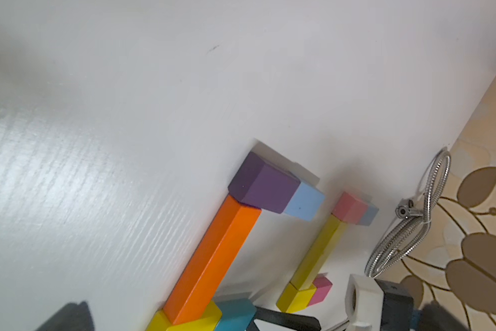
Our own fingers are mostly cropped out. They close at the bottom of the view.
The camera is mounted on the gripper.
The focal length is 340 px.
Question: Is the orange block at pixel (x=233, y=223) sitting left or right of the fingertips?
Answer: Left

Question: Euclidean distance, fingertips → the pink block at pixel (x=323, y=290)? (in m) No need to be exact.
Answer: 0.40 m

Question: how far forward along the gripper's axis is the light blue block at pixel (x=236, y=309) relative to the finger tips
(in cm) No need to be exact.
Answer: 14 cm

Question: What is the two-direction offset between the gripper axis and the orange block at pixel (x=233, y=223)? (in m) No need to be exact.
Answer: Left: 0.01 m, down: 0.06 m

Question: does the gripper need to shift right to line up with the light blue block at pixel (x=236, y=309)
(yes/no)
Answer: No

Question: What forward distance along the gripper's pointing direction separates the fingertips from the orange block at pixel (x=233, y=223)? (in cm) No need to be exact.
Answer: 11 cm

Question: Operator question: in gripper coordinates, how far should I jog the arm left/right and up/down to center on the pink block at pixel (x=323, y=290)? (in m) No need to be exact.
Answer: Right: 0.09 m, down: 0.30 m

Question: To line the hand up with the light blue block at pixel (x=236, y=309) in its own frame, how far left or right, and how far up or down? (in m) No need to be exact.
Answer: Left: 0.02 m, down: 0.18 m

